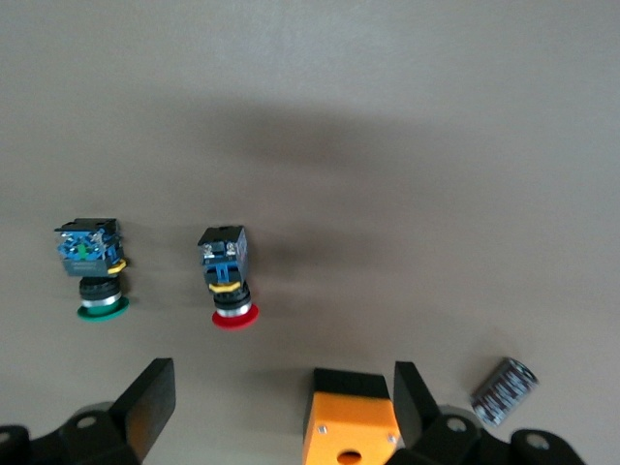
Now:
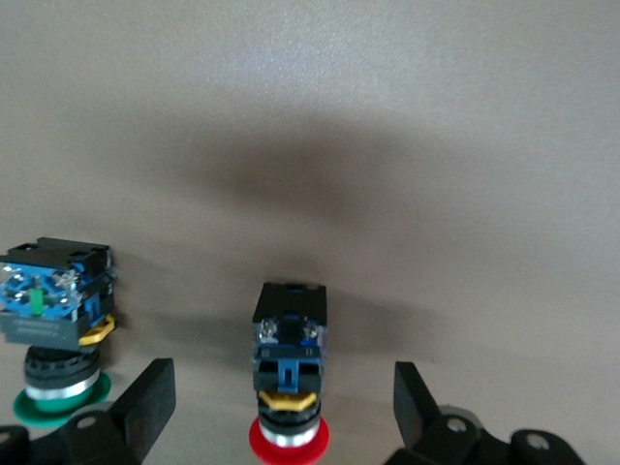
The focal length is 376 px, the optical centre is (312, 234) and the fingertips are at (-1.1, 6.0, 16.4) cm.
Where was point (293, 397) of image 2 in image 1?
[226, 284]
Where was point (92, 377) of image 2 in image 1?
[117, 294]
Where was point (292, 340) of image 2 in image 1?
[221, 253]
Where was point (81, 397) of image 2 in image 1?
[113, 306]
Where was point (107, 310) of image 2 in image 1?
[120, 255]
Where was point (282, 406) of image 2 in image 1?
[221, 290]
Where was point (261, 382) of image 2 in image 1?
[209, 279]
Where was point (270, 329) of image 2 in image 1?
[209, 249]
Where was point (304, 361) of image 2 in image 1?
[229, 264]
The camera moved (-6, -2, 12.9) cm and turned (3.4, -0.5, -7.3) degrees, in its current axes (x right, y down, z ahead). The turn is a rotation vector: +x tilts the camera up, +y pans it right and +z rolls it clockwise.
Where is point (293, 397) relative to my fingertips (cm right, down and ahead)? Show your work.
Same point in image 1: (226, 284)
Lens distortion: small
Without the rotation = (226, 284) rotated by (-3.4, 0.5, 7.3) degrees = (222, 295)
Parallax in y = 295 - 397 = -102 px
Pixels from centre = 295 - 234 = 61 px
Depth = (focal length · move down - pixels from centre · move ahead) / parallax = (376 · (-2) - 61 · 12.9) / (-102) = (-752 - 786.9) / (-102) = -1538.9 / (-102) = 15.1 cm
Right of the camera = (x - centre x) · depth / focal length = (293 - 312) · 15.1 / 376 = -0.8 cm
Down from the camera = (y - centre y) · depth / focal length = (397 - 234) · 15.1 / 376 = 6.5 cm
From the fingertips = (right, down, depth) - fingertips = (-0.8, 6.5, 15.1) - (-1.1, 6.0, 16.4) = (0.3, 0.5, -1.3) cm
Is that point where the fingertips would close? yes
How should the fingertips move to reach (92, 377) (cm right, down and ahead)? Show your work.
Same point in image 1: (117, 294)
Lens distortion: small
Without the rotation = (117, 294) rotated by (-3.4, 0.5, 7.3) degrees = (112, 291)
Parallax in y = 291 - 377 = -86 px
Pixels from centre = 291 - 234 = 57 px
Depth = (focal length · move down - pixels from centre · move ahead) / parallax = (376 · (-2) - 57 · 12.9) / (-86) = (-752 - 735.3) / (-86) = -1487.3 / (-86) = 17.3 cm
Right of the camera = (x - centre x) · depth / focal length = (92 - 312) · 17.3 / 376 = -10.1 cm
Down from the camera = (y - centre y) · depth / focal length = (377 - 234) · 17.3 / 376 = 6.6 cm
From the fingertips = (right, down, depth) - fingertips = (-10.1, 6.6, 17.3) - (-1.1, 6.0, 16.4) = (-9.0, 0.6, 0.9) cm
Is that point where the fingertips would close? no
